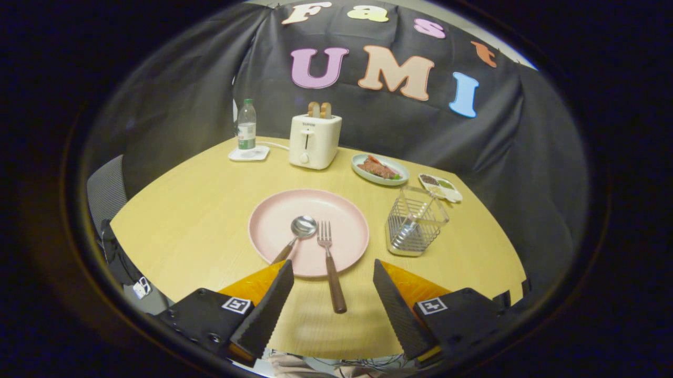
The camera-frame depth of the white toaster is 44.0 centimeters.
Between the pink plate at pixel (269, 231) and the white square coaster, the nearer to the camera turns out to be the pink plate.
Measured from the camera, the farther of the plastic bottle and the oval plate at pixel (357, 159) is the oval plate.
